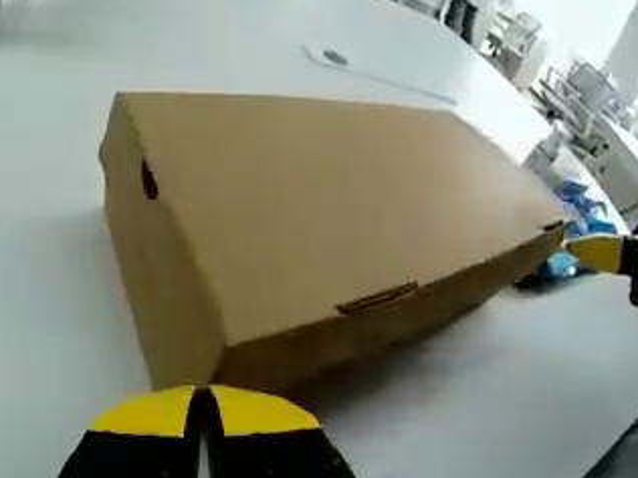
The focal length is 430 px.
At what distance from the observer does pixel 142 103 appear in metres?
0.180

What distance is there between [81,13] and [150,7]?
0.104m

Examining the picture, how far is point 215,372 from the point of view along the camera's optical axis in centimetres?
12.3

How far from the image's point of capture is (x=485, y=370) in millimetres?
316

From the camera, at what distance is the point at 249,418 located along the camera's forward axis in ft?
0.308

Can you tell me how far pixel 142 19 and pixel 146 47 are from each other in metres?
0.084

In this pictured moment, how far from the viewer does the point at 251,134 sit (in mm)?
186

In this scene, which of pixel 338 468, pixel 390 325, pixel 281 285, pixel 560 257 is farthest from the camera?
pixel 560 257

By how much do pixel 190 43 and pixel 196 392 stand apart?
0.454m

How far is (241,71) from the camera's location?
1.473ft

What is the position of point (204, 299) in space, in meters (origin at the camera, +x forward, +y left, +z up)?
(0.124, 0.034, -0.018)

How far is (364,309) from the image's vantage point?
143mm

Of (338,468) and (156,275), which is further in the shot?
(156,275)

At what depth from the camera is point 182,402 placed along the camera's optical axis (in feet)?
0.317

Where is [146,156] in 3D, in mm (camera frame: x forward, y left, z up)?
(157, 68, 33)

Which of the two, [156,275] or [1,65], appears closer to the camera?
[156,275]

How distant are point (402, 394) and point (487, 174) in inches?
5.92

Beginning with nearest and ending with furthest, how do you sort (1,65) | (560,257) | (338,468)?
(338,468), (1,65), (560,257)

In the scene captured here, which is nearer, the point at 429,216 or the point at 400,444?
the point at 429,216

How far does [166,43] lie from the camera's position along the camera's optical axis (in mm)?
427

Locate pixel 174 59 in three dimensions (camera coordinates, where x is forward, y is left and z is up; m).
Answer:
(0.411, 0.149, 0.195)

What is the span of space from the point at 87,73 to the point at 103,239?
0.665 feet

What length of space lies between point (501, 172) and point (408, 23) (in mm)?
882
